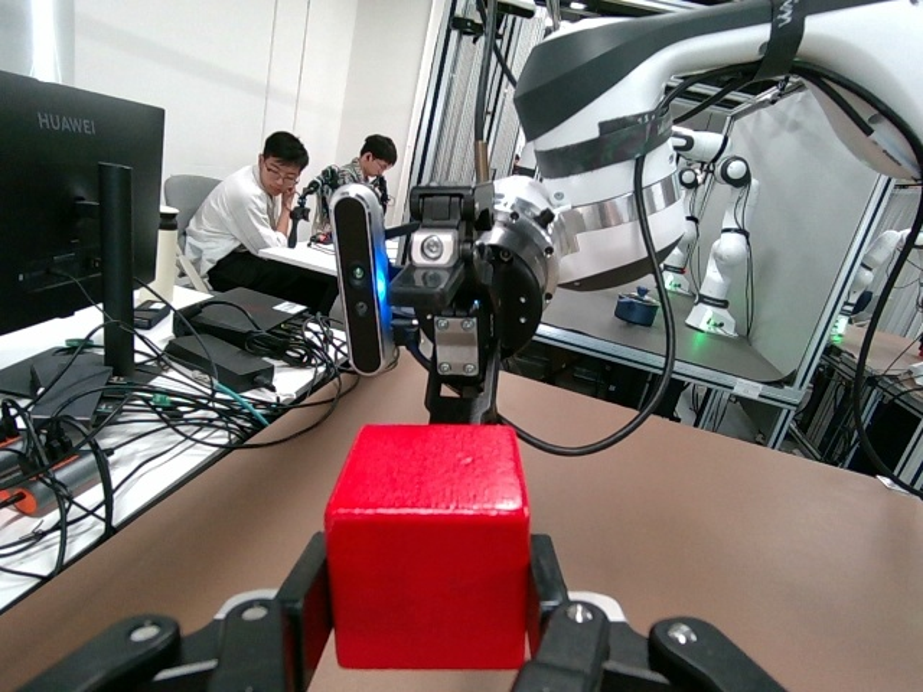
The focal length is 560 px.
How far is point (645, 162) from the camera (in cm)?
37.0
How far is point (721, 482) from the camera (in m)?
1.048
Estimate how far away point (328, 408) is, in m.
0.971
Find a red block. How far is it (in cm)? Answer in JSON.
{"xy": [427, 508], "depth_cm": 13.2}
